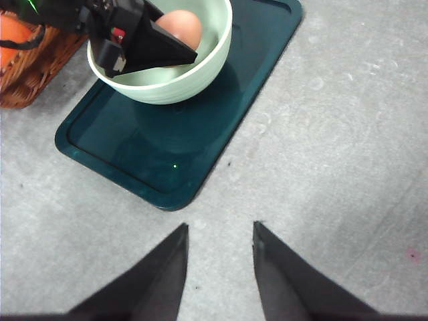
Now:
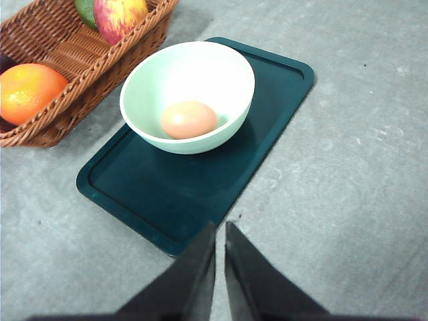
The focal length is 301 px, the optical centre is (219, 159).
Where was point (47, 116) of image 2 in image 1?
[12, 71]
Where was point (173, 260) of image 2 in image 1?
[163, 212]
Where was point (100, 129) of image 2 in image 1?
[75, 84]
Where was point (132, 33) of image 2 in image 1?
out of view
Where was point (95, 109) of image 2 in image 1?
[68, 63]
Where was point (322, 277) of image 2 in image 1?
[315, 217]
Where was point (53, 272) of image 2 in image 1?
[41, 233]
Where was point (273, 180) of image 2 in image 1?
[261, 125]
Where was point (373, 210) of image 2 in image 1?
[366, 147]
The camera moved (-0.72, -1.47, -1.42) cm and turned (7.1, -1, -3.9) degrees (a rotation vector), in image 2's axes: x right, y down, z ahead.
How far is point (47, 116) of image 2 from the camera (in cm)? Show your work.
In image 1: (12, 71)
Lens distortion: small
With the camera's turn undone = (12, 71) rotated by (-7.1, 1, 3.9) degrees = (31, 98)
Disparity in y = 98 − 116 = -18 px
Pixels from centre = 98 − 159 = -61 px
Depth = (focal length × move down − pixels from centre × move ahead) / disparity = (301 × (-1.47) − (-61) × (-1.42)) / (-18) = (-442.47 − 86.62) / (-18) = -529.09 / (-18) = 29.4 cm
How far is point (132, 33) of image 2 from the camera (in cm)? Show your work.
In image 1: out of view, so can't triangulate
Depth by eye ≈ 35.4 cm
